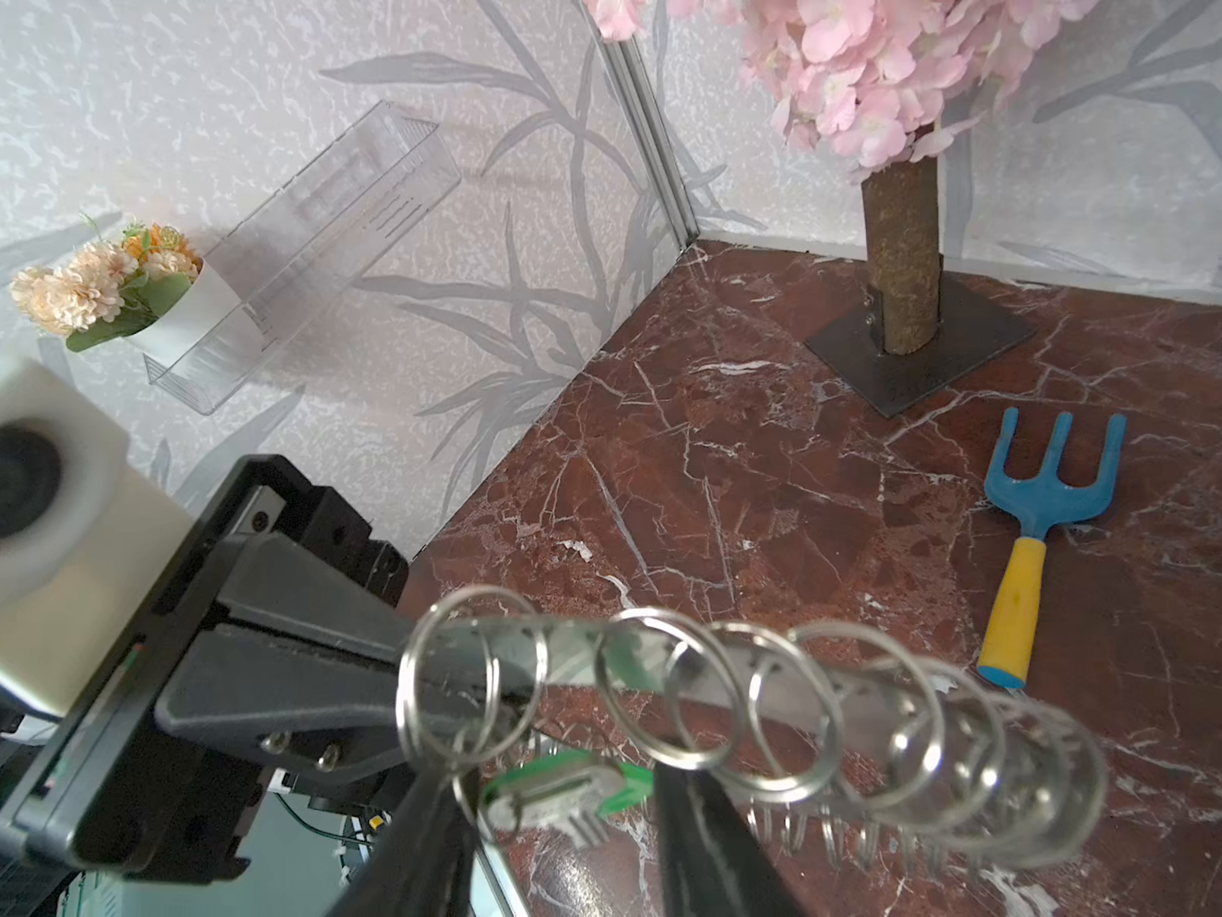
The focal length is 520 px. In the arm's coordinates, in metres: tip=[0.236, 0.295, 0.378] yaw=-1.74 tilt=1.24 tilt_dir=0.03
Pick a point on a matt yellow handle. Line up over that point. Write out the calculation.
Matt yellow handle: pixel (1003, 660)
Spot straight below the gripper: (845, 898)
Error right in the picture ≈ 0.139 m
Error up in the picture ≈ 0.112 m
Picture right, in the arm's axes = (cos(yaw), sin(yaw)) = (cos(-1.74), sin(-1.74)) = (-0.168, -0.986)
Picture up, in the arm's axes = (-sin(yaw), cos(yaw)) = (0.986, -0.168)
Move = error right × picture right + error up × picture up = 0.139 × (-0.168, -0.986) + 0.112 × (0.986, -0.168) = (0.087, -0.156) m
Goal = tip + move = (0.236, 0.295) + (0.087, -0.156) = (0.323, 0.139) m
Length of the move = √(0.087² + (-0.156)²) = 0.179 m
Lined up before moving (within 0.02 m)? 0.179 ≥ 0.02, so no
